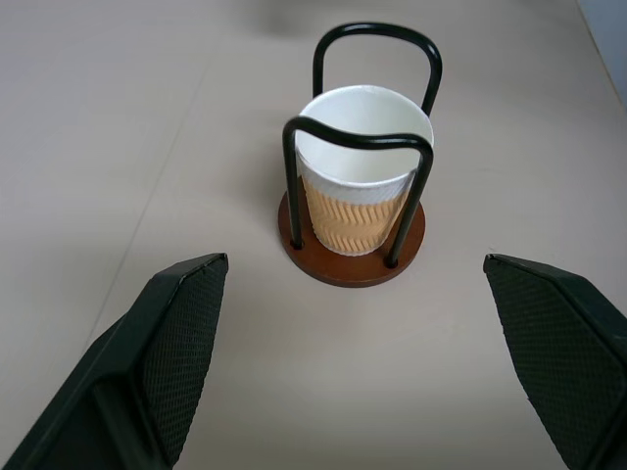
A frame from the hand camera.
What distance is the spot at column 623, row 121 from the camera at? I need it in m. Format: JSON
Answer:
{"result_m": 0.341}
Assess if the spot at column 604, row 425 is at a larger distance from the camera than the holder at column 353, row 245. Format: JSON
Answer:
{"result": false}
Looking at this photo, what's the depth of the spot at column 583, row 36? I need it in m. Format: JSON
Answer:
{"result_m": 0.401}
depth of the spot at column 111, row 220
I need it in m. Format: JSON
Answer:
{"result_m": 0.293}
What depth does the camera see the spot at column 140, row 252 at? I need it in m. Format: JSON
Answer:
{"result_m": 0.278}
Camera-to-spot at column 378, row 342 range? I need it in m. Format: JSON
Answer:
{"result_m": 0.252}
